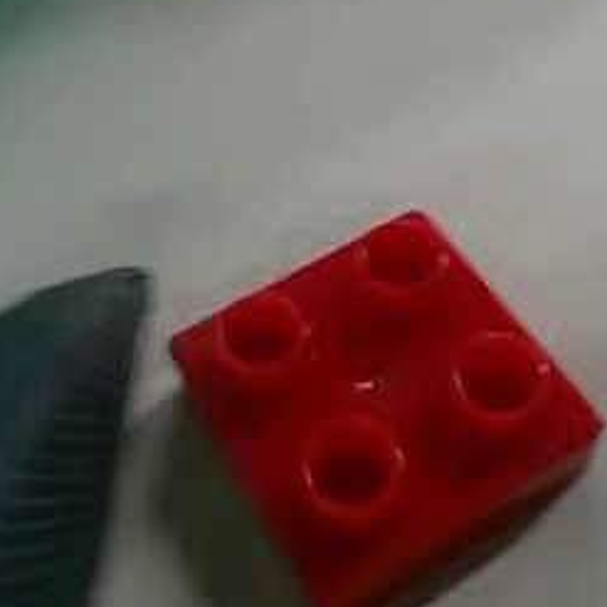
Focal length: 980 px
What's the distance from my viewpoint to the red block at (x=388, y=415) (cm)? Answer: 8.8 cm
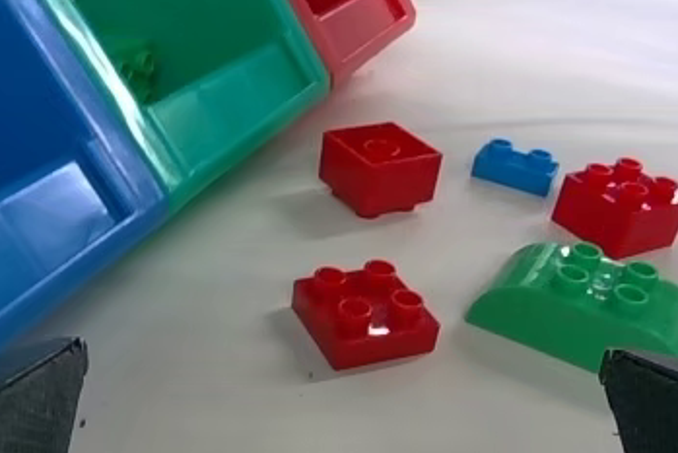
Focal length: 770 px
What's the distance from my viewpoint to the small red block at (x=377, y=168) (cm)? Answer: 25.9 cm
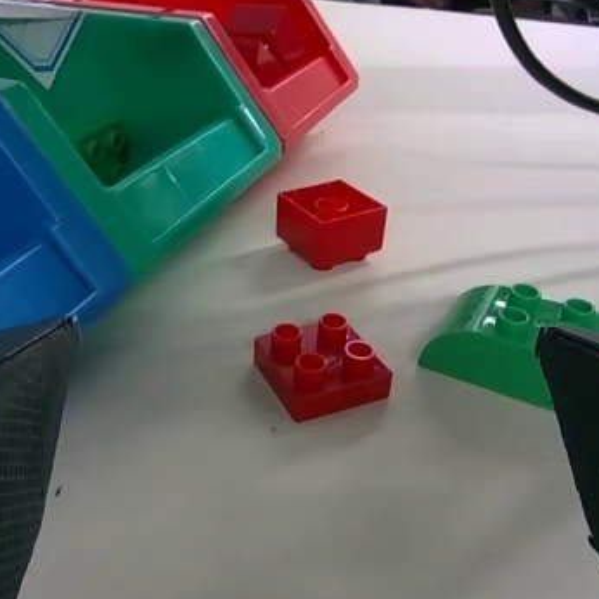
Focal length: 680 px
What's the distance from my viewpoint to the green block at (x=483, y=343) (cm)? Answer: 20.1 cm
